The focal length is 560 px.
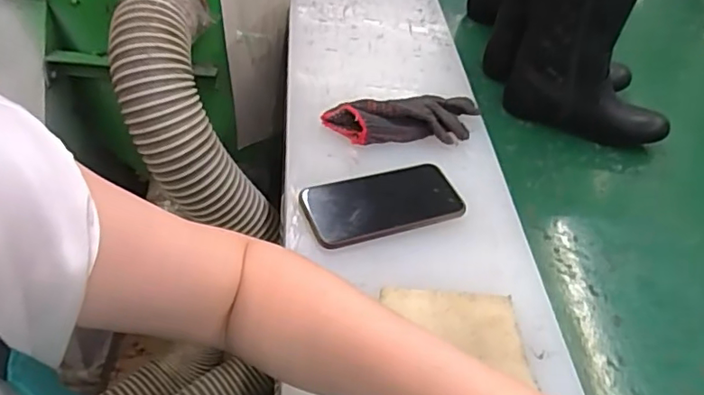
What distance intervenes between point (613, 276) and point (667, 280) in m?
0.07

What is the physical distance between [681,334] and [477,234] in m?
0.24

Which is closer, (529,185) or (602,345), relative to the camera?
(602,345)

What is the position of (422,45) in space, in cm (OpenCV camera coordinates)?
(10.3, -22.2, 82.0)

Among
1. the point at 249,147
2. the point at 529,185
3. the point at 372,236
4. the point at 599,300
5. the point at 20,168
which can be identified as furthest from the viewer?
the point at 249,147

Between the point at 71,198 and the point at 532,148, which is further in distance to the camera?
the point at 532,148

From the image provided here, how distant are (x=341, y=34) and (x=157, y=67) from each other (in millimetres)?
256

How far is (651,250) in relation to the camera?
2.137ft

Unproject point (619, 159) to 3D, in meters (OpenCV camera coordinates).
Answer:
(0.369, -0.053, 0.776)

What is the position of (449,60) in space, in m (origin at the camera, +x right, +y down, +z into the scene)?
(0.139, -0.194, 0.798)

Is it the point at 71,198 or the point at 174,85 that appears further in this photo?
the point at 174,85

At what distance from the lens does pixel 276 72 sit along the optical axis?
947mm

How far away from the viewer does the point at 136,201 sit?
0.31m

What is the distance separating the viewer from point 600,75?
2.359 ft

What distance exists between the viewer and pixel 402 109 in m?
0.65

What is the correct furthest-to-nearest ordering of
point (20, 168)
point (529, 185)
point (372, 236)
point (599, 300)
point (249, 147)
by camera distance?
point (249, 147), point (529, 185), point (599, 300), point (372, 236), point (20, 168)

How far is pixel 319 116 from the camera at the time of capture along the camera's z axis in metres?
0.66

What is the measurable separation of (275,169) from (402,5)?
40.1 centimetres

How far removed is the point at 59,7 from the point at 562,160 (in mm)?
785

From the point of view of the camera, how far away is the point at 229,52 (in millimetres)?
919

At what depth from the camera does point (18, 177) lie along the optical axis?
22.7 cm

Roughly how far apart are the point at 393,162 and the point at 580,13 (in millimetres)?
347

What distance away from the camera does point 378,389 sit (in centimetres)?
31.1
